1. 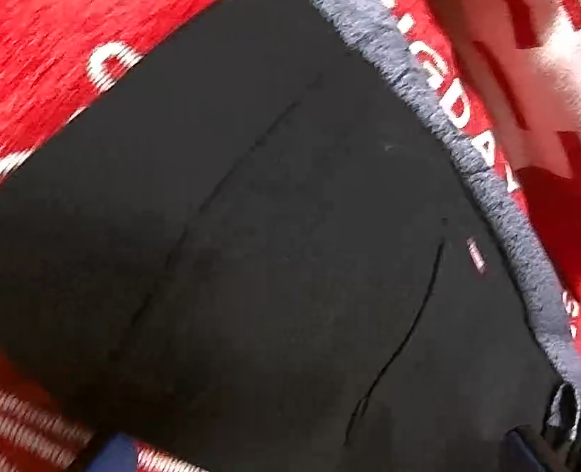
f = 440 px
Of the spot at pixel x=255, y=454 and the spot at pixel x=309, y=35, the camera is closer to the spot at pixel x=255, y=454.
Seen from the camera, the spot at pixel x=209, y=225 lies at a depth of 12.0 cm.
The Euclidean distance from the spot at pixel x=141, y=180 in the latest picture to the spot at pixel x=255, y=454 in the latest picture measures 8.6 cm.
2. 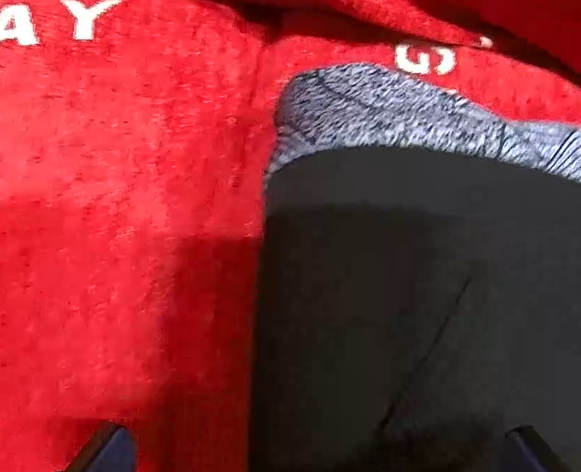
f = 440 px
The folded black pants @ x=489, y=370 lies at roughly 10.8 cm from the camera.
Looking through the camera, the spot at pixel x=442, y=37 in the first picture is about 24.5 cm away.
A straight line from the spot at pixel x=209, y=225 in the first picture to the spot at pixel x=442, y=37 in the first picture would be 21.2 cm long.
